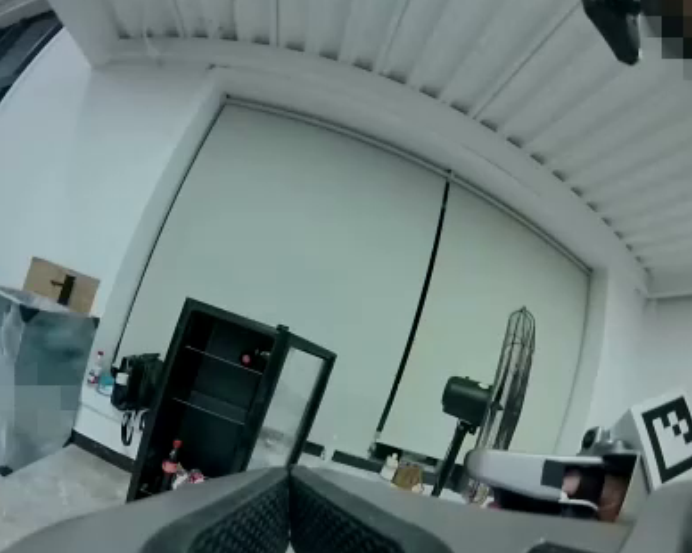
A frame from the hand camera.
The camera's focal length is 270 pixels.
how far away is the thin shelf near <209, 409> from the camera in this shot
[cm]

approximately 100.4 centimeters

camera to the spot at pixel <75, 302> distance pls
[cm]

approximately 105.6 centimeters

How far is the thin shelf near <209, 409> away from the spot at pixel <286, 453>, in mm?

approximately 412 millimeters

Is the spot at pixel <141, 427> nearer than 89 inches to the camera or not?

yes

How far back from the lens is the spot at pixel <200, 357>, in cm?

approximately 103.1 centimeters

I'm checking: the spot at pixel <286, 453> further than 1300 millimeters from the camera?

no

